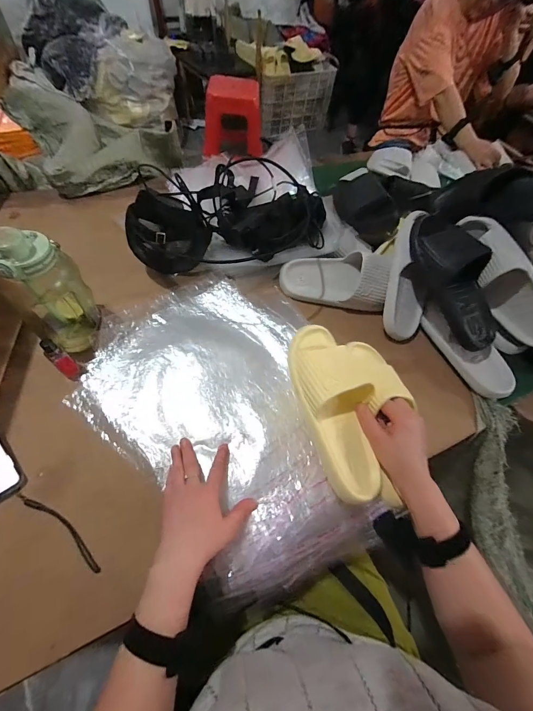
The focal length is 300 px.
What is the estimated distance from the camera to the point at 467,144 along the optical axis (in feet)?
3.811

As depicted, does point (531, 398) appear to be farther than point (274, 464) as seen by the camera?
Yes

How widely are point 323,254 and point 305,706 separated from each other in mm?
694

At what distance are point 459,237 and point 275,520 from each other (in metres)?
0.648

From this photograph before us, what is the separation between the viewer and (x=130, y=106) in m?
2.136

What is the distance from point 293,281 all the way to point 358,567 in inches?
22.70

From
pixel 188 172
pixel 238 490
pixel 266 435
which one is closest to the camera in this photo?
pixel 238 490

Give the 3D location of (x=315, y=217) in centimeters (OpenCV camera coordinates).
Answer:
(11.3, -31.6, 68.6)

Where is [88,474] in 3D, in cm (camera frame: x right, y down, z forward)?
(-27.3, 18.3, 46.2)

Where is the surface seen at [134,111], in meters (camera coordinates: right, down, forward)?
(-0.958, -1.771, 2.175)

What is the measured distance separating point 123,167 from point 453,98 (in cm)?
123.0

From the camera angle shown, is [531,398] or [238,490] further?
[531,398]

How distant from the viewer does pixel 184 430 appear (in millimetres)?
497

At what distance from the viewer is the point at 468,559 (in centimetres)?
36.8

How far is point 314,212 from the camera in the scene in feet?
2.248

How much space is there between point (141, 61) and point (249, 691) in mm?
3028

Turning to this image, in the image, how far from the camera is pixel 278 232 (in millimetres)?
689

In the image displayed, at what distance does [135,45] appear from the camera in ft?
6.496

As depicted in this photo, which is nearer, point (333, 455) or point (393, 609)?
point (333, 455)

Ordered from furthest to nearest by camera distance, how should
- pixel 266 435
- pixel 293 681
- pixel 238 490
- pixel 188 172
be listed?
1. pixel 188 172
2. pixel 266 435
3. pixel 238 490
4. pixel 293 681

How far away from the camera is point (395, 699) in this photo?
229 millimetres

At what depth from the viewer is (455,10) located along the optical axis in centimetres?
107.4

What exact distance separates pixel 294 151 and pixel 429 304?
23.03 inches
